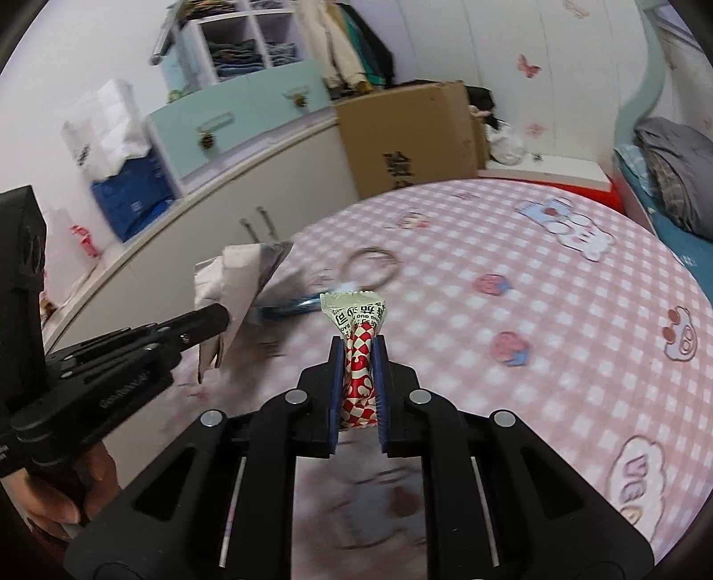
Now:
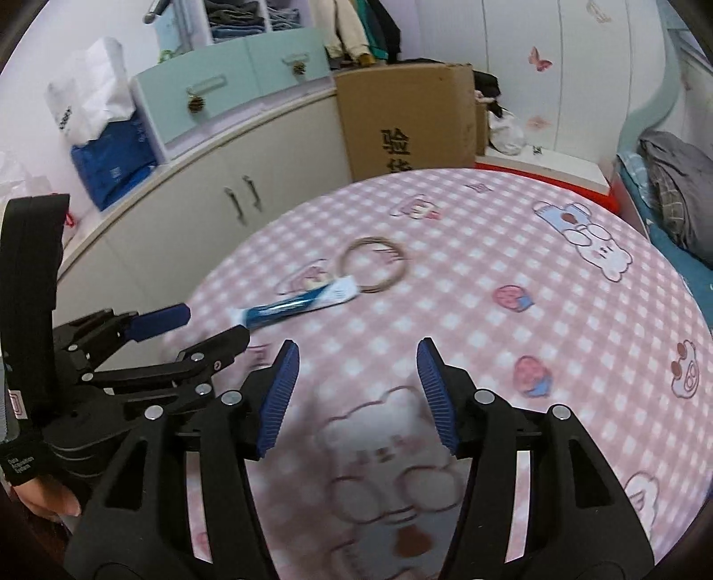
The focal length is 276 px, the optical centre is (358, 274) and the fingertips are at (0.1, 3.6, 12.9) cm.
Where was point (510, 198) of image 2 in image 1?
[493, 201]
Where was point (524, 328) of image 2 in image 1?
[502, 309]
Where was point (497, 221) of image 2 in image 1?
[481, 222]
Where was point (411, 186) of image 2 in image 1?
[405, 201]
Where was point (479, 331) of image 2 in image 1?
[460, 314]
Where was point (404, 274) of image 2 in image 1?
[396, 274]
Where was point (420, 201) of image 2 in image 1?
[411, 214]
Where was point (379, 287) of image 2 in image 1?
[374, 286]
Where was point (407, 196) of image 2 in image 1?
[400, 210]
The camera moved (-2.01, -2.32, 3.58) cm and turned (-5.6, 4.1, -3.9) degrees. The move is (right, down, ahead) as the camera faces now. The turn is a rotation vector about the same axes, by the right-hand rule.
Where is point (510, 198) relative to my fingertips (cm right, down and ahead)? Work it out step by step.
In image 1: (493, 201)
Lens distortion: too large to triangulate
Estimated depth ≈ 28.0 cm
Right of the camera ≈ 17.9 cm
Down from the camera ≈ -8.9 cm
Offset = (right, down, depth) - fingertips = (17.9, -8.9, 28.0) - (0.1, 3.6, 12.9) = (17.8, -12.5, 15.1) cm
Between the fingers? no
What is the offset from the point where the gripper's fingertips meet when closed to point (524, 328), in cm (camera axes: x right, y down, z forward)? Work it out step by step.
In image 1: (502, 309)
Lens distortion: too large to triangulate
Estimated depth ≈ 16.7 cm
Right of the camera ≈ 11.8 cm
Down from the camera ≈ 3.9 cm
Offset = (right, down, depth) - fingertips = (11.8, 3.9, 16.7) - (0.1, 3.6, 12.9) = (11.7, 0.3, 3.8) cm
Between the fingers? no
